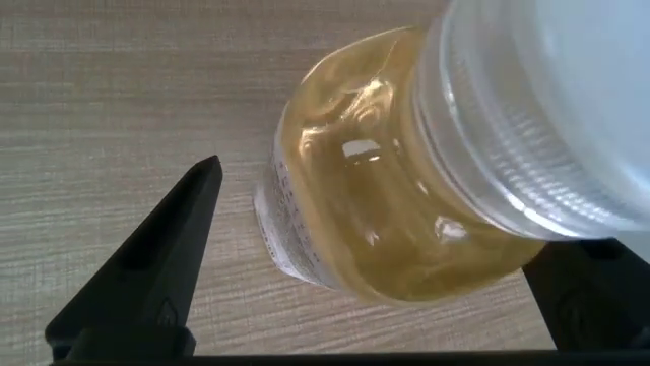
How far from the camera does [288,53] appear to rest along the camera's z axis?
0.778 feet

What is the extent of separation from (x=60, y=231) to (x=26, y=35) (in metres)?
0.12

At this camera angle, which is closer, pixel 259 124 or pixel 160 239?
pixel 160 239

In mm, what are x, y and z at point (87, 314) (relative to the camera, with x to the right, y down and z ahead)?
(-46, 26, 64)

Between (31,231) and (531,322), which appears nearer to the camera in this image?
(31,231)

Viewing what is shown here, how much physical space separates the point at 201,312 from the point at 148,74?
0.15 metres

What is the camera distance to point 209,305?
0.18m

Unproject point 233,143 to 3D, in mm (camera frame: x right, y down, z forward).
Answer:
(-56, -23, 208)

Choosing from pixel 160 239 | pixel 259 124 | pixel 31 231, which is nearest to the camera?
pixel 160 239

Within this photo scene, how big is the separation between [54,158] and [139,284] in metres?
0.16

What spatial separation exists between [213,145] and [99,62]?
0.280 feet

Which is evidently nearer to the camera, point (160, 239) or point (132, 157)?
point (160, 239)

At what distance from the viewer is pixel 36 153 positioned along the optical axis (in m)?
0.18

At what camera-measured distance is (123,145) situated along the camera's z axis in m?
0.19

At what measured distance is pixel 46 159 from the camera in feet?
0.58

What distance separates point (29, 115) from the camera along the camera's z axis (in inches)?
7.15

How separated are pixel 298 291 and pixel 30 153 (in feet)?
0.54

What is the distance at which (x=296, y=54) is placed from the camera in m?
0.24

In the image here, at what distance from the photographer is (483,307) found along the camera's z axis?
0.716 ft

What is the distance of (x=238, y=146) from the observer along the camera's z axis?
0.682ft

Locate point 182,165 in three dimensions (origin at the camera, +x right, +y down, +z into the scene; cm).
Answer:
(-8.3, -0.9, 19.5)

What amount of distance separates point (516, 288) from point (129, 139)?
0.885ft

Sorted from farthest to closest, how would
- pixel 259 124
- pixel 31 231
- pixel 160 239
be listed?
pixel 259 124 → pixel 31 231 → pixel 160 239
